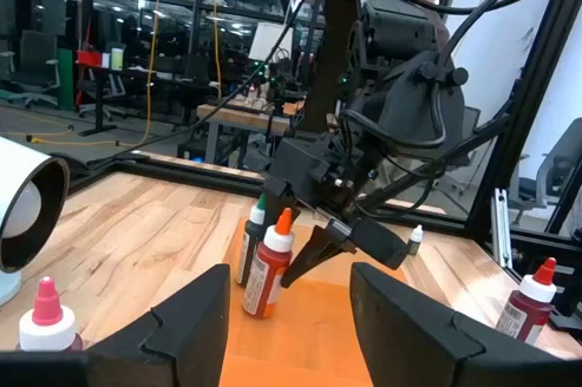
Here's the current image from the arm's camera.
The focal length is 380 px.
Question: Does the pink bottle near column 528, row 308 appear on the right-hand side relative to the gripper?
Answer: yes

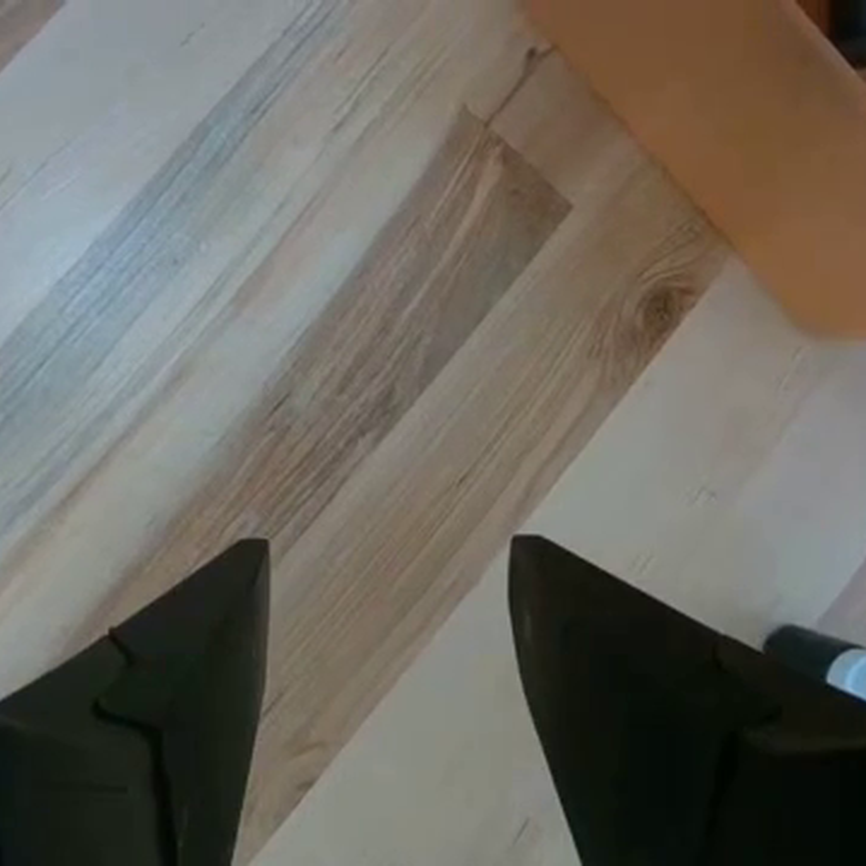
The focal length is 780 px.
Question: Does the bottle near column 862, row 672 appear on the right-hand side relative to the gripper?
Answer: yes

